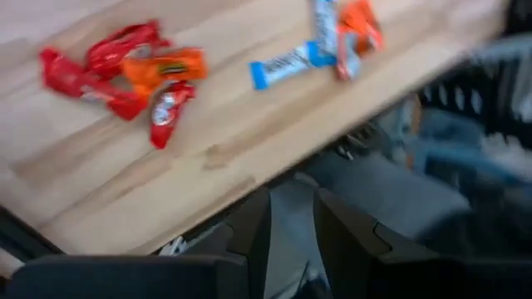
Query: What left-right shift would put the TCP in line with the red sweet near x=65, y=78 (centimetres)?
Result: Left: 19.1 cm
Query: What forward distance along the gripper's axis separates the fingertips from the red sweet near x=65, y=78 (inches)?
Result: Around 5.8 in
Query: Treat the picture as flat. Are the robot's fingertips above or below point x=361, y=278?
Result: Above
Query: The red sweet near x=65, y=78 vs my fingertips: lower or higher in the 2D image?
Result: Higher
